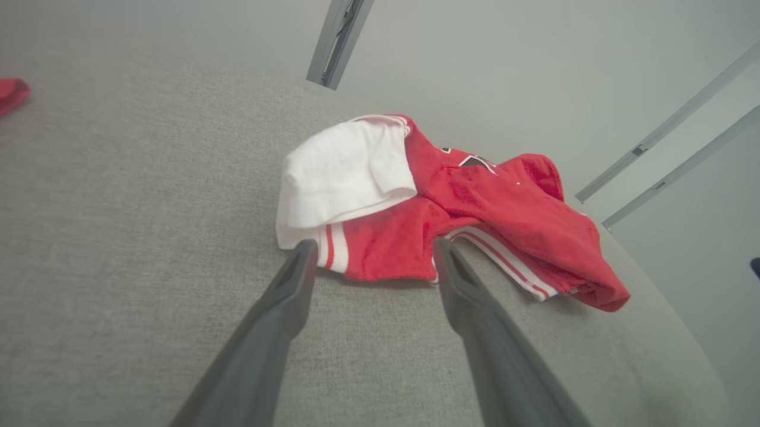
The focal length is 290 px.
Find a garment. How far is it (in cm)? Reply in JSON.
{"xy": [347, 174], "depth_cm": 17.3}
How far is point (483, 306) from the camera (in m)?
0.074
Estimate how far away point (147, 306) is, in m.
0.120
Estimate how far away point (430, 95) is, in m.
0.705
